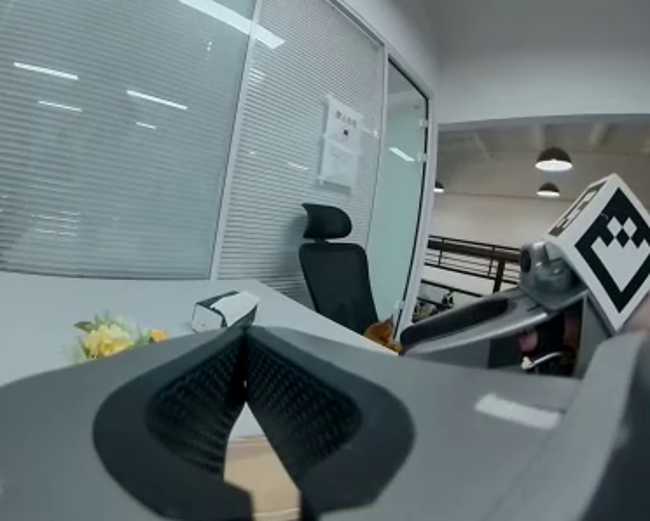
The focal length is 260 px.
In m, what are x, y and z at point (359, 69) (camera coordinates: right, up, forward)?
(0.286, 1.189, 1.439)

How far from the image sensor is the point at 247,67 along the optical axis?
2.837 ft

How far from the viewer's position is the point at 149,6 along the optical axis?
1.649 ft

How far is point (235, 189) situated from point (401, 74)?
1.91 metres

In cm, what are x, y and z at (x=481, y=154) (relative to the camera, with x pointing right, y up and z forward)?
(332.1, 197.7, 506.3)

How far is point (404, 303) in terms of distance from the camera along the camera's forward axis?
2769mm

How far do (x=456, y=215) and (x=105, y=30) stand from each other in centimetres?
649.7

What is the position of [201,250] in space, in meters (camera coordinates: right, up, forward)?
(-0.469, 0.025, 0.943)

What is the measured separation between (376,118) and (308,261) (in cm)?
120.3

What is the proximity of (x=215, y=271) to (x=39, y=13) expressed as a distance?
1.15 metres

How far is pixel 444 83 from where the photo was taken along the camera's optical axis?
7.985ft

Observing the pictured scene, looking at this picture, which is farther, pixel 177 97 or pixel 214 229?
pixel 214 229

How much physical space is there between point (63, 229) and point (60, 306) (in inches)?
11.34

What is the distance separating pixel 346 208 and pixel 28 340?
1531 millimetres

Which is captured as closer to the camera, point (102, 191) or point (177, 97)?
point (102, 191)

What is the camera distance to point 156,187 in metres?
0.74

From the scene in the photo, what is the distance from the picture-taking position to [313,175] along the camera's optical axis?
1.31m

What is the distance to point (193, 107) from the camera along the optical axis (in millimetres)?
757

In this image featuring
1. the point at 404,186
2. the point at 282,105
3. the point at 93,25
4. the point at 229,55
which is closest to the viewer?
the point at 93,25

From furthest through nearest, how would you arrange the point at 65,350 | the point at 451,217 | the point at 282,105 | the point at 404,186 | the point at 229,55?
the point at 451,217
the point at 404,186
the point at 282,105
the point at 229,55
the point at 65,350

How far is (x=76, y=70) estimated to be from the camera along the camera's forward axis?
420 millimetres

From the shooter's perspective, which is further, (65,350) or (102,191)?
(102,191)

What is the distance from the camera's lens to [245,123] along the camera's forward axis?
93.9 cm
